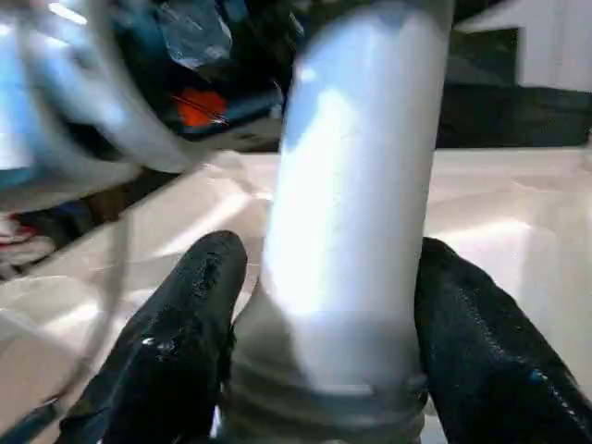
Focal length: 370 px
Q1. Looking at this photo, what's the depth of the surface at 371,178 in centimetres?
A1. about 7.9 centimetres

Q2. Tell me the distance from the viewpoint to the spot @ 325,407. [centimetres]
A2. about 7.3 centimetres

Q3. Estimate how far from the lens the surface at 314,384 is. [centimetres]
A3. about 7.5 centimetres

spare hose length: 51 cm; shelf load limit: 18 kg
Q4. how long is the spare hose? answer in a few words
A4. 51 cm

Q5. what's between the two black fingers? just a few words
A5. a white cylinder with a greyish lower end

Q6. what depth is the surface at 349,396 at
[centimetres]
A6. about 7.4 centimetres

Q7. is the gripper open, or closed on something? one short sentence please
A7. it looks closed around a thick white cylinder.

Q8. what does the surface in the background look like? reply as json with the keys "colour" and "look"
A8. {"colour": "off-white", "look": "crumpled or uneven"}

